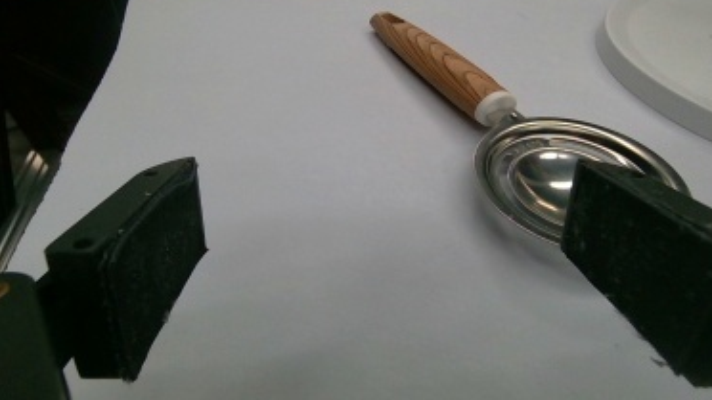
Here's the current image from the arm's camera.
proximity winner the tapered wooden utensil handle at x=460, y=79 vs the scoop at x=531, y=150: The scoop
the tapered wooden utensil handle at x=460, y=79 grasp width: 0.8 inches
